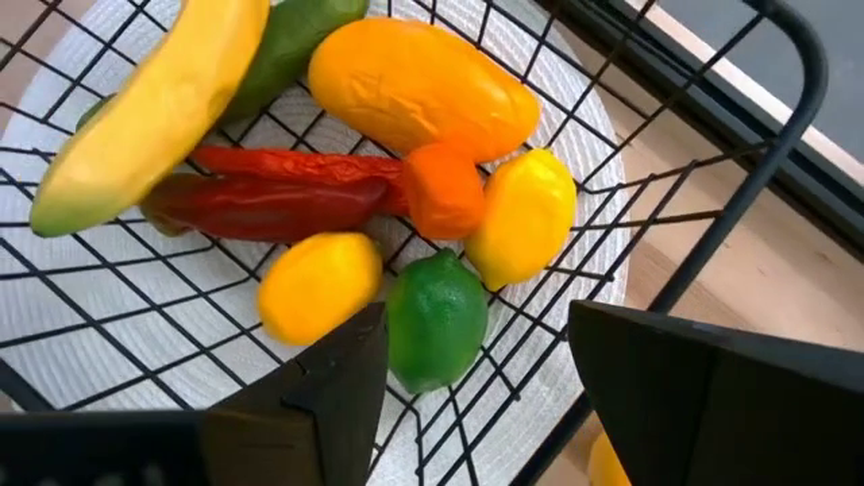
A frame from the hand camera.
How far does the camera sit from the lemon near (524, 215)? Close to 0.201m.
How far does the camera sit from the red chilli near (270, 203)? Close to 0.212m.
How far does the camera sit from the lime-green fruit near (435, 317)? Close to 0.195m.
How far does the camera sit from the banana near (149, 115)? Close to 0.178m.
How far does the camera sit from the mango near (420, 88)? Close to 0.198m.
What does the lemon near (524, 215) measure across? Close to 0.041m.
